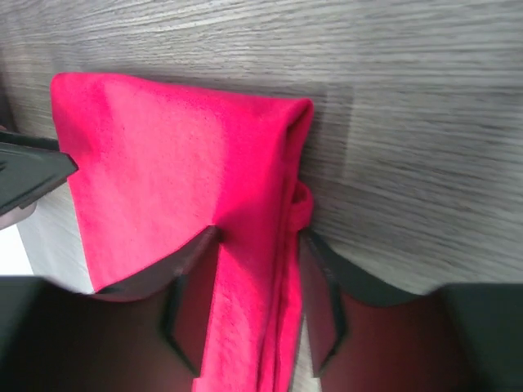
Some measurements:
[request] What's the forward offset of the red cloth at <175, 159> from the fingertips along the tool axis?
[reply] 3.7 cm
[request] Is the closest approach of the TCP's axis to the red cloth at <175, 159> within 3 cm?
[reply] No
